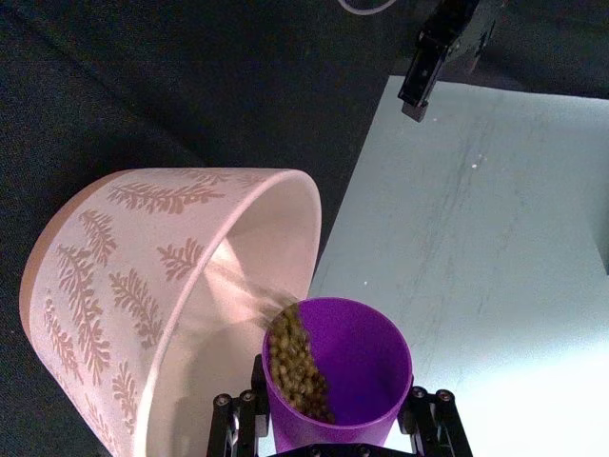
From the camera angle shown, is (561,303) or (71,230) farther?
(561,303)

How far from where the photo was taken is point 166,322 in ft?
0.308

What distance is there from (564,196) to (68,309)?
88.0 centimetres

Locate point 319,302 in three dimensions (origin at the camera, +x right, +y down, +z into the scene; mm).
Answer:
(7, 31, 160)

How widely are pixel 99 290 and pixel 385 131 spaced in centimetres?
83.9

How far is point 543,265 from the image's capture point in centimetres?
73.2

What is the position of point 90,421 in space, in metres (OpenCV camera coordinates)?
(-0.066, 0.060, 0.115)

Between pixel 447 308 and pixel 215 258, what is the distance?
65.4 cm

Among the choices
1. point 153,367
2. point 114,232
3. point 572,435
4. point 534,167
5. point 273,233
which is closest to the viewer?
point 153,367

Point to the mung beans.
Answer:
(297, 367)

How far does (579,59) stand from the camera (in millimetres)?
685

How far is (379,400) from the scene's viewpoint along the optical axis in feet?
0.524

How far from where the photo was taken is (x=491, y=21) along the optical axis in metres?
0.280

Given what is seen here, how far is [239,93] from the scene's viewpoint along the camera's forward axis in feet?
0.739

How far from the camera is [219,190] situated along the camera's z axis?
11.8cm

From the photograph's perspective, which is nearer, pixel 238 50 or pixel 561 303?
pixel 238 50

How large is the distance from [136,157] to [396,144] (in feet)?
2.517

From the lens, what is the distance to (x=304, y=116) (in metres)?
0.334
